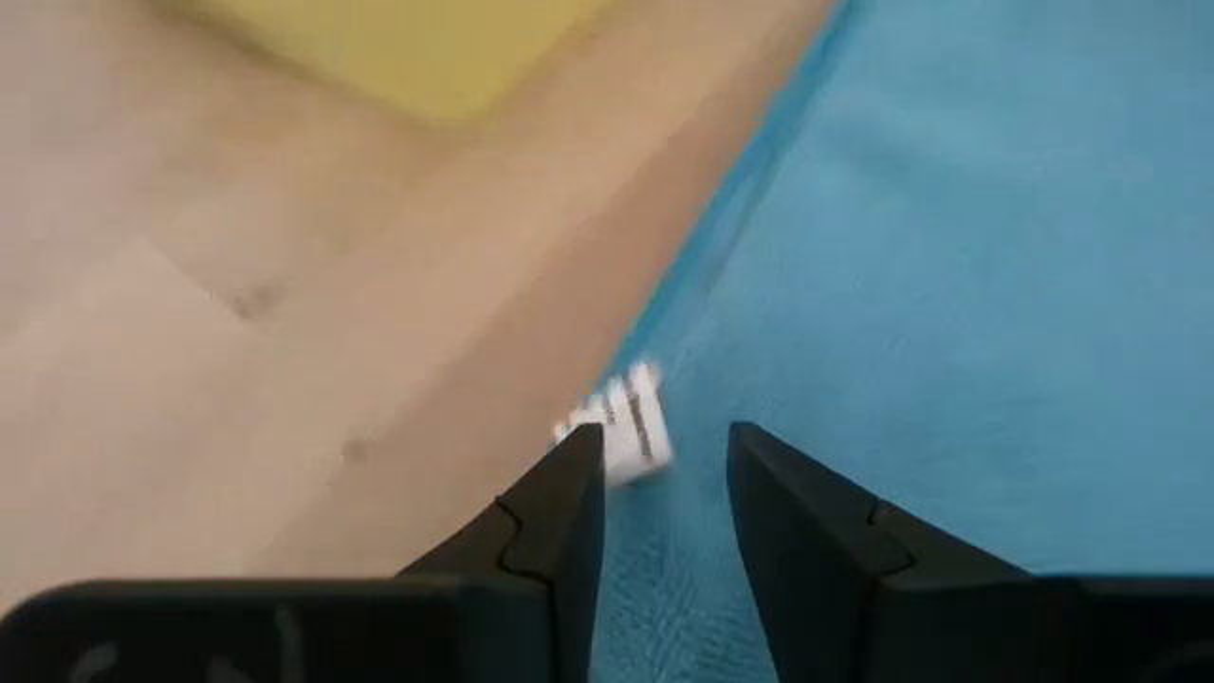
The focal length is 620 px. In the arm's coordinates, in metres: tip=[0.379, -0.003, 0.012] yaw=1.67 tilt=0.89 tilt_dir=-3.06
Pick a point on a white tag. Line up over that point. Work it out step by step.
White tag: at (630, 422)
Where the gripper would land: (659, 489)
Offset right in the picture: about -0.006 m
Offset up in the picture: about 0.014 m
Picture right, in the arm's axes = (cos(yaw), sin(yaw)) = (cos(1.67), sin(1.67)) = (-0.099, 0.995)
Picture up, in the arm's axes = (-sin(yaw), cos(yaw)) = (-0.995, -0.099)
Move = offset right * picture right + offset up * picture up = -0.006 * (-0.099, 0.995) + 0.014 * (-0.995, -0.099) = (-0.013, -0.007) m
New position = tip + move = (0.379, -0.003) + (-0.013, -0.007) = (0.366, -0.010) m
Length of the move = sqrt((-0.013)^2 + (-0.007)^2) = 0.015 m
Lined up before moving (within 0.02 m)? 0.015 < 0.02, so yes
